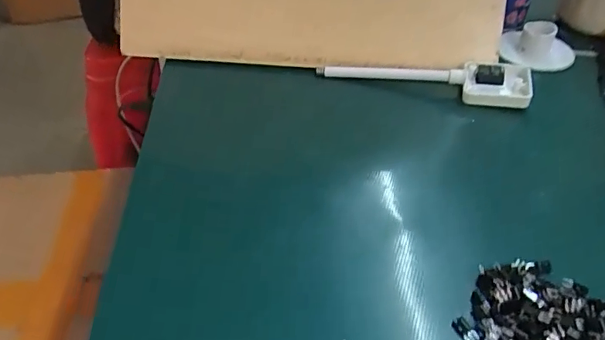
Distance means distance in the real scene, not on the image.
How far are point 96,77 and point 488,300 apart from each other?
99.0 cm

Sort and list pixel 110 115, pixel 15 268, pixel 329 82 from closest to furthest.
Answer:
pixel 329 82, pixel 15 268, pixel 110 115

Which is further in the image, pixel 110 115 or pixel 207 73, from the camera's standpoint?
pixel 110 115

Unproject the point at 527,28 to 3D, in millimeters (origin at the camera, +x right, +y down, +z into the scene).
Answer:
(197, -125, 432)

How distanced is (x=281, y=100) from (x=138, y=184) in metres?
0.170

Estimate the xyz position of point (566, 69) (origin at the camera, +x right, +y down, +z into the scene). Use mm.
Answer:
(224, -85, 417)

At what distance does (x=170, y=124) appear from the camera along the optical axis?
0.447m

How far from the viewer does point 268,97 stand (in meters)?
0.416

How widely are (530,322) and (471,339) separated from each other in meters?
0.026

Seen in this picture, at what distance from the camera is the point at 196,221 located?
1.594ft

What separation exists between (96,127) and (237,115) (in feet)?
2.814

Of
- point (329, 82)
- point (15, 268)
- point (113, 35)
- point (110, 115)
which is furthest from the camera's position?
point (110, 115)

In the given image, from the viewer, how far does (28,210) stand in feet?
2.316

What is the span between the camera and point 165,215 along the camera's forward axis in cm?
48.2

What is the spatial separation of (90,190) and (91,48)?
0.457 meters

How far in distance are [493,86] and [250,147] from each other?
0.215m

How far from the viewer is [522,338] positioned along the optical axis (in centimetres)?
21.2

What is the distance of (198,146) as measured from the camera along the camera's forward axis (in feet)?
1.504

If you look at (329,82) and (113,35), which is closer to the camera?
(329,82)

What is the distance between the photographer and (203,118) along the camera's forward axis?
1.441ft

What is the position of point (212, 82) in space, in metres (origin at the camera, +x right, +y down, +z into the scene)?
(-0.075, -0.073, 0.409)

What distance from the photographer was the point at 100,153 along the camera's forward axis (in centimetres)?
123.0
